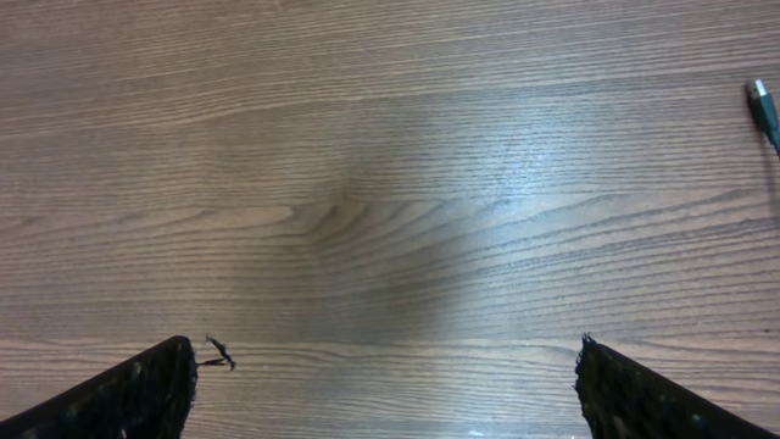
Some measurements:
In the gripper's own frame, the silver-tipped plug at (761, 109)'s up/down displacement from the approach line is 1.6 centimeters up.
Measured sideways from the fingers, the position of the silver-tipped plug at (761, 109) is 28.6 centimeters right.
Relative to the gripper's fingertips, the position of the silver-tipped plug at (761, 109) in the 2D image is higher.
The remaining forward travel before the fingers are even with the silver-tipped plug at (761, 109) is 24.0 centimeters.
